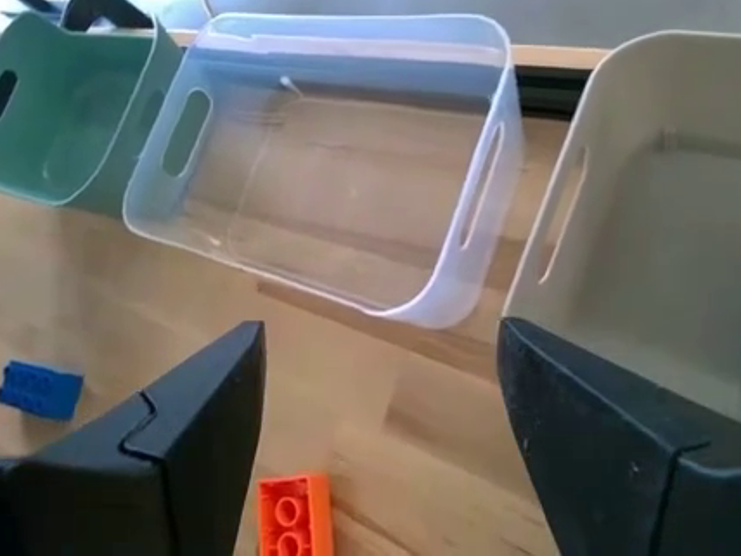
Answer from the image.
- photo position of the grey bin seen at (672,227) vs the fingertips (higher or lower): higher
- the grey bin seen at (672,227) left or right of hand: right
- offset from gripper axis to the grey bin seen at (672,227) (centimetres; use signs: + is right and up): [14.4, -2.6]
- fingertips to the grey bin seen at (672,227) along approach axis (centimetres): 14.8
